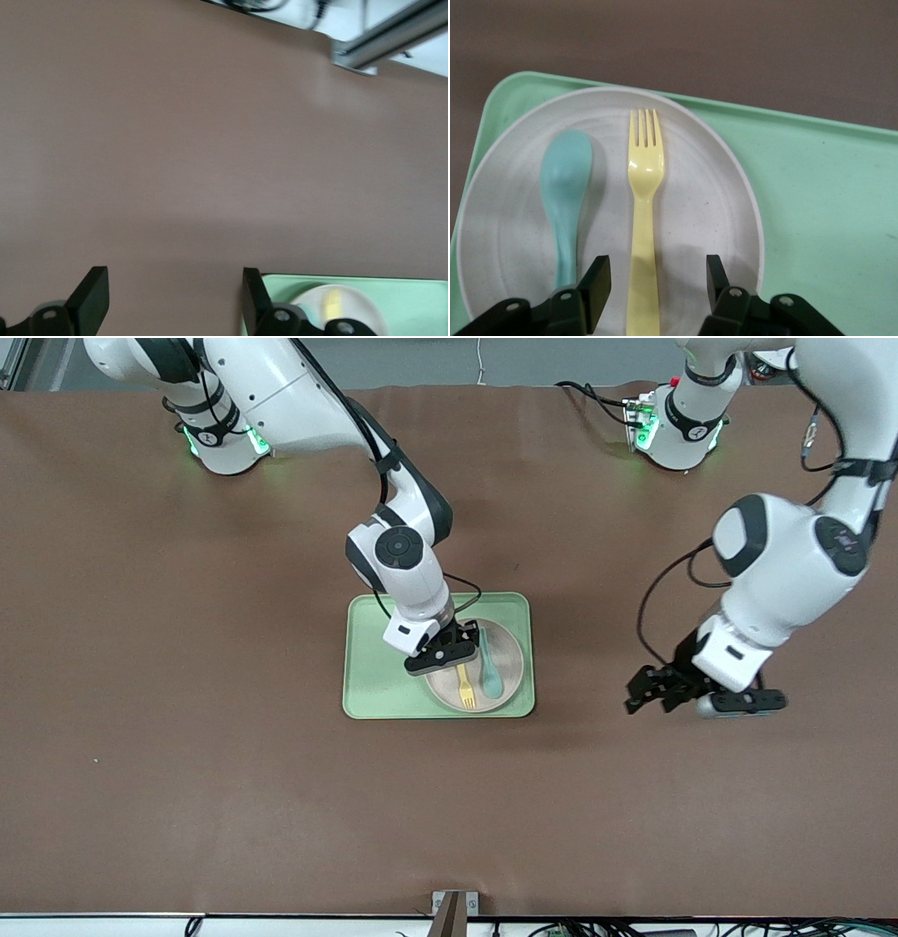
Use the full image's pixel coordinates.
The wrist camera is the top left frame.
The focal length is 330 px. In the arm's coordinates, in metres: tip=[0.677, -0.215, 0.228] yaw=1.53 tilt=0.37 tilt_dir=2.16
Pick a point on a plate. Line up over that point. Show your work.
Plate: at (353, 307)
Spot straight below the gripper: (128, 251)
Error right in the picture ≈ 0.294 m
Error up in the picture ≈ -0.087 m
Picture right, in the arm's axes = (cos(yaw), sin(yaw)) = (cos(1.53), sin(1.53)) = (0.041, 0.999)
Picture up, in the arm's axes = (-sin(yaw), cos(yaw)) = (-0.999, 0.041)
Move = error right · picture right + error up · picture up = 0.294 · (0.041, 0.999) + (-0.087) · (-0.999, 0.041) = (0.099, 0.290) m
Target = tip + move = (0.677, -0.215) + (0.099, 0.290) = (0.776, 0.075) m
Distance to move = √(0.099² + 0.290²) = 0.306 m
Already lined up (within 0.02 m)? 0.306 ≥ 0.02, so no
